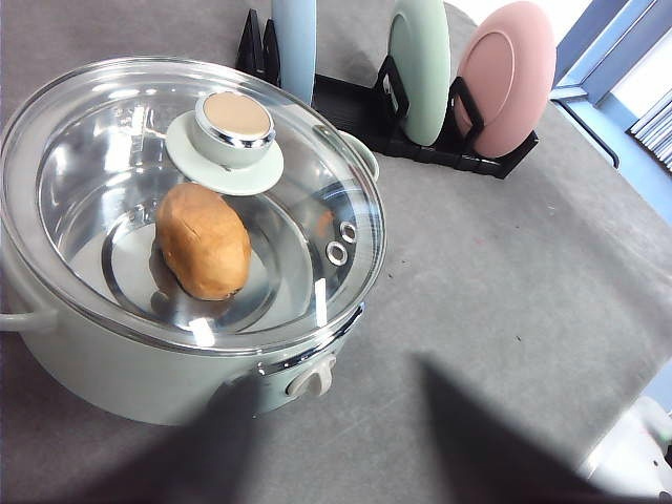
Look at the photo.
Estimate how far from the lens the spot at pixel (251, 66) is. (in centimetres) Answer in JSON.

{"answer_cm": 53.6}

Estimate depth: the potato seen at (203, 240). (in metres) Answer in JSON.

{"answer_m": 0.330}

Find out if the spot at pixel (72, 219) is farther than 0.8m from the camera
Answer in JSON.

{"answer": false}

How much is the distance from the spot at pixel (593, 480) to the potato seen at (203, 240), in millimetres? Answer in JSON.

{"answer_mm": 297}

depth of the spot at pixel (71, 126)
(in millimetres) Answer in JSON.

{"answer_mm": 313}

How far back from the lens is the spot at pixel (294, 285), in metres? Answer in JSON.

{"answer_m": 0.417}

